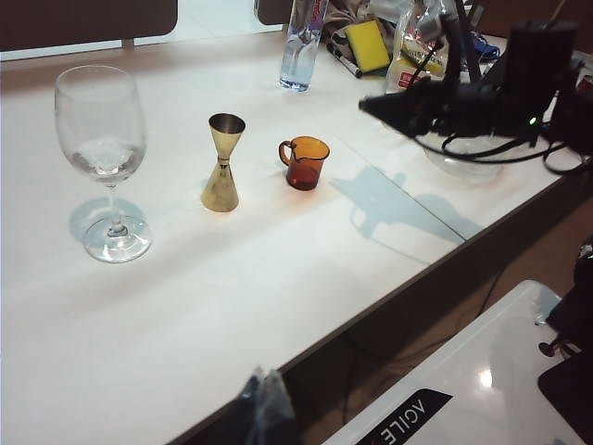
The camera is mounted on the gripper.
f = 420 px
* **real length of the yellow sponge:** 10.2cm.
* **measured distance the jigger at pixel (219, 195) to the yellow sponge at pixel (365, 39):** 59.1cm.
* **the yellow sponge width, estimated:** 7.0cm.
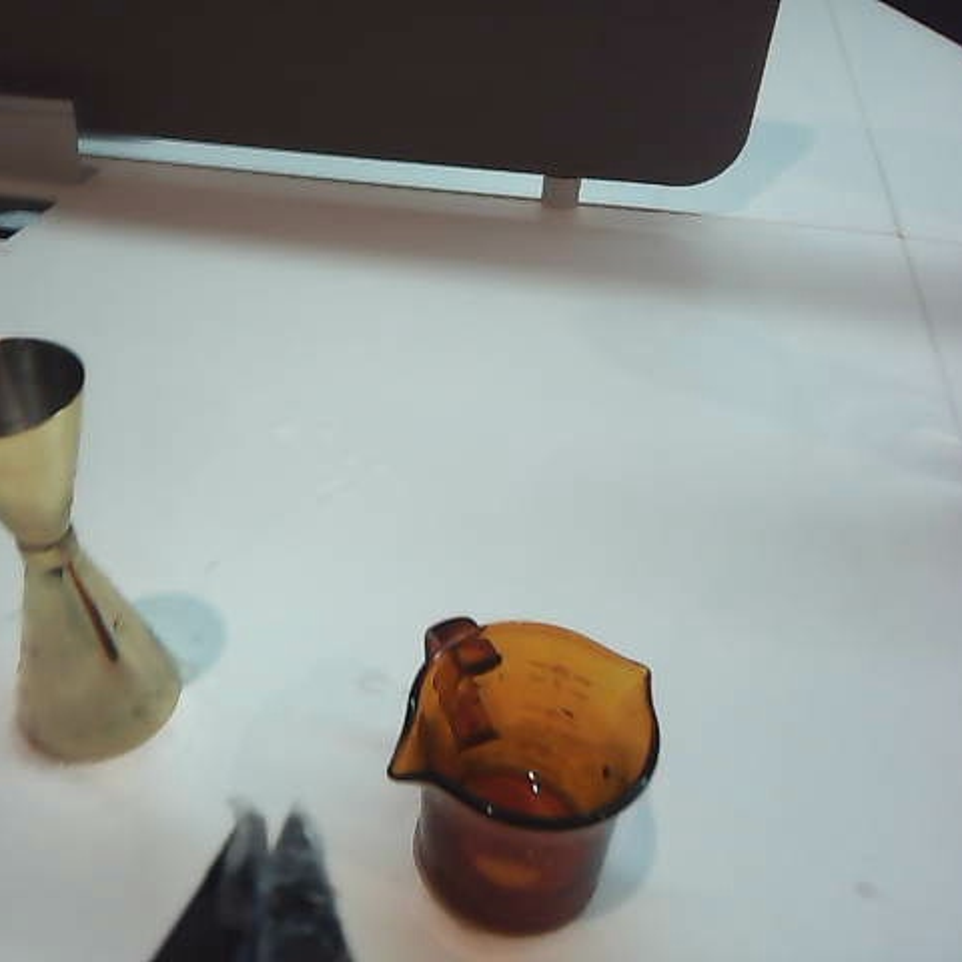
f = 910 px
* **real length of the small amber measuring cup:** 7.8cm.
* **the small amber measuring cup width, estimated:** 5.1cm.
